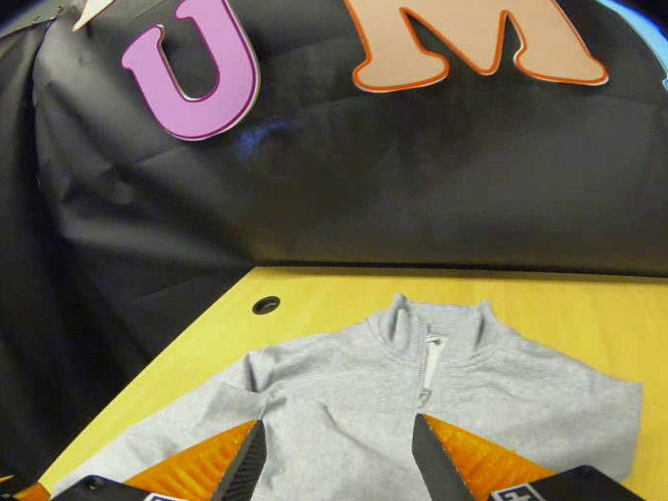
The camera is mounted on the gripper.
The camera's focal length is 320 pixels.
**Question:** Roughly how far is the spot at (223, 193) from the spot at (204, 133) in the actual scene? Tell me briefly.
**Answer:** roughly 0.138 m

**Question:** Which is the more faraway one, the spot at (223, 193) or the spot at (442, 151)? Answer in a sentence.
**Answer:** The spot at (223, 193) is more distant.

**Question:** Which is nearest the camera out of the spot at (97, 291) and the spot at (204, 133)? Answer in a sentence.
**Answer:** That's the spot at (204, 133).

